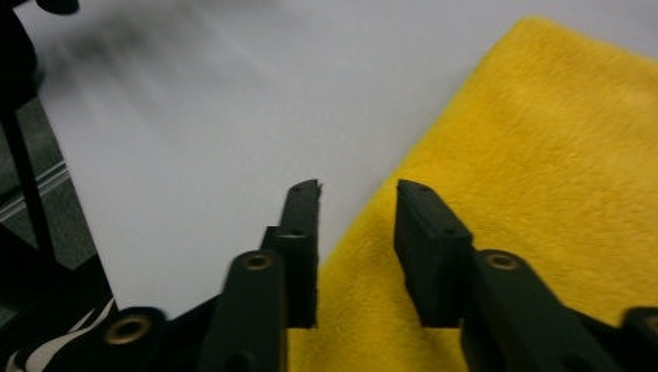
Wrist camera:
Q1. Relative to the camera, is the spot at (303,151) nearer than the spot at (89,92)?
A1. Yes

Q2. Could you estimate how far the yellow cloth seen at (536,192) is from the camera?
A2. 12.6 centimetres

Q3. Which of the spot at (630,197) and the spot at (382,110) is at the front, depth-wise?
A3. The spot at (630,197)

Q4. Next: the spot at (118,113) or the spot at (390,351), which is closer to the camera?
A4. The spot at (390,351)

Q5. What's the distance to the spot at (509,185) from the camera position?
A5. 13.0 centimetres

